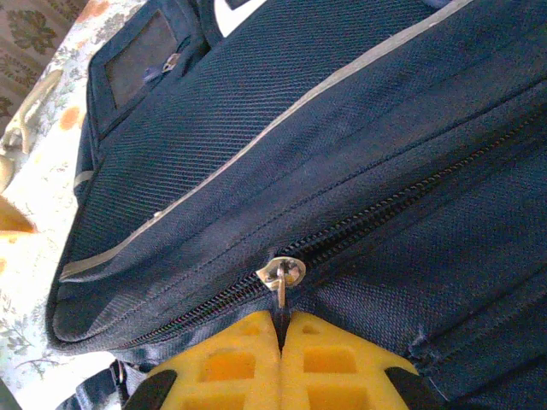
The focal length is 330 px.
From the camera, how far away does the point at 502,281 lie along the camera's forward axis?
8.6 cm

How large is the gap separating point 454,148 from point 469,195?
0.049 feet

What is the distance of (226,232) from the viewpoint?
0.099 metres

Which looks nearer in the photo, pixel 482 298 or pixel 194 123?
pixel 482 298

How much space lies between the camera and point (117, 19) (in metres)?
0.478

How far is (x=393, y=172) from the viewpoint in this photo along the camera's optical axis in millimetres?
86

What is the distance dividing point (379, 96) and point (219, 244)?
2.57 inches

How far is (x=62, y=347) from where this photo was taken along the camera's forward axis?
11.8cm

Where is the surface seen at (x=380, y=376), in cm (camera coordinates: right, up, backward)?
(1.9, -3.1, -6.0)

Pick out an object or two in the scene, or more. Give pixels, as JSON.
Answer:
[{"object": "student bag", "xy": [256, 155]}]

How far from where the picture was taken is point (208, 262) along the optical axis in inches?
3.78

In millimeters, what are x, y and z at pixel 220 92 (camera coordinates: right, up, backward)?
(-27, 55, -163)

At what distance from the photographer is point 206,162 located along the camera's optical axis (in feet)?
0.480

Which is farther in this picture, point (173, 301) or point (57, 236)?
point (57, 236)

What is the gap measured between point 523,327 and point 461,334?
0.016m

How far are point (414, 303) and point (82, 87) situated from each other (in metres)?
0.508

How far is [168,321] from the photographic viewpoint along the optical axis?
0.348 ft

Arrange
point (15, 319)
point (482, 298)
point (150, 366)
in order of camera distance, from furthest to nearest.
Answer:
point (15, 319), point (150, 366), point (482, 298)
